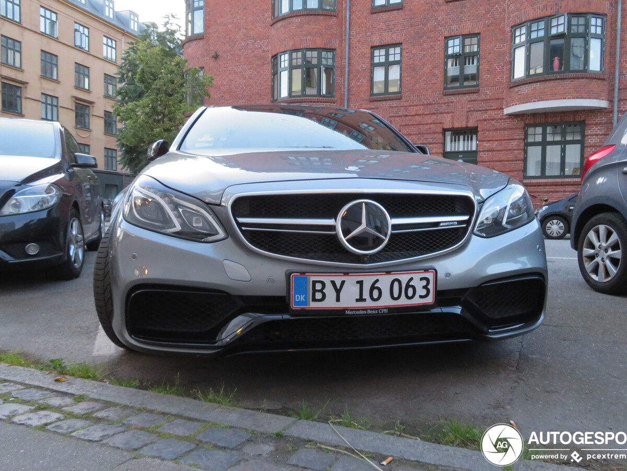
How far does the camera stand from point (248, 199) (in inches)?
98.2

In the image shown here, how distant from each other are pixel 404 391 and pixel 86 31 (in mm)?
45458

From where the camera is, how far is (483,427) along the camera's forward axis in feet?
7.26

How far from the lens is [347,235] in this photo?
2468 mm

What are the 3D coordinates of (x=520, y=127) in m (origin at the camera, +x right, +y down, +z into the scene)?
(6.81, -3.55, 19.39)

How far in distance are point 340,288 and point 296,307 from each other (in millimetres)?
196

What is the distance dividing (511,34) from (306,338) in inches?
765

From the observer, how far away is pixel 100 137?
140 ft

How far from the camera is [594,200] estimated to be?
4.74 metres

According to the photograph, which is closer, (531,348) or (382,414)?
(382,414)

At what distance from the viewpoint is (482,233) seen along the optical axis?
8.75 ft

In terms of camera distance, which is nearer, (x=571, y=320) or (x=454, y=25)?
(x=571, y=320)

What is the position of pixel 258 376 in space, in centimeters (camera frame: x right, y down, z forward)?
(-27, 68, 284)

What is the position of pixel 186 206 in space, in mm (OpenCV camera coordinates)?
(-549, -125, 2533)

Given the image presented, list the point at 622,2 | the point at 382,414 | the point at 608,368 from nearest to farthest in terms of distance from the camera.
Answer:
the point at 382,414 → the point at 608,368 → the point at 622,2

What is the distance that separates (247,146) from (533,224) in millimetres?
1673

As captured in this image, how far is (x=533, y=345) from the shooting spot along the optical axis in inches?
129

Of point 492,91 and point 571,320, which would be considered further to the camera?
point 492,91

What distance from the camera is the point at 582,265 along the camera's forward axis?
5.02 metres

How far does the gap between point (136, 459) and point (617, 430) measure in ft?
5.64

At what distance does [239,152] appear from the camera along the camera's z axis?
3208mm

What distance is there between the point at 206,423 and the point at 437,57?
66.5 feet

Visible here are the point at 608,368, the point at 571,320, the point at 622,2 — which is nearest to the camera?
the point at 608,368
